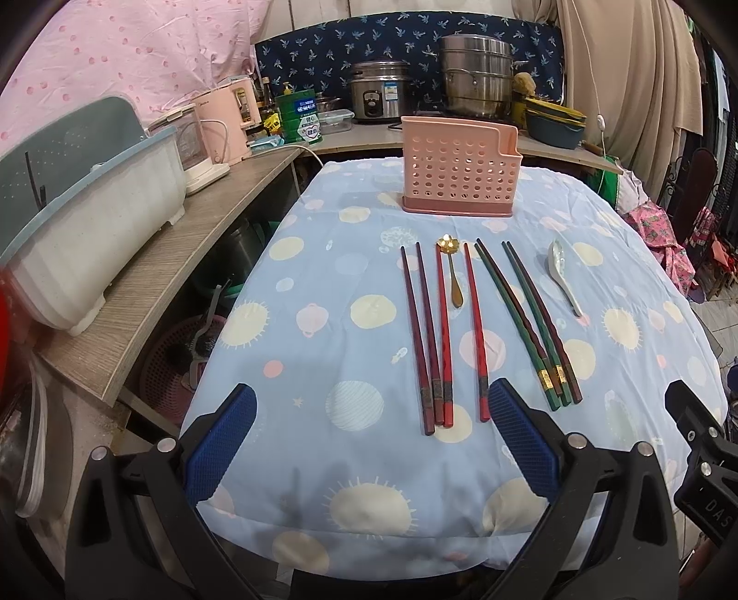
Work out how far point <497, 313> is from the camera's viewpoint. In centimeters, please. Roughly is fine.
28
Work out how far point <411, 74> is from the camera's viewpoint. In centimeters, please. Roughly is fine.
97
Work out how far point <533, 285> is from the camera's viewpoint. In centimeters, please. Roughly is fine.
29
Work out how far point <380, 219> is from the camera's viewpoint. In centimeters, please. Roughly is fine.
42
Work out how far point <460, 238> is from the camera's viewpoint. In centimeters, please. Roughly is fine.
37
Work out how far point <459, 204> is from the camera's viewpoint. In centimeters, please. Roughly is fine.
41
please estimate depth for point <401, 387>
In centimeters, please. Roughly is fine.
23
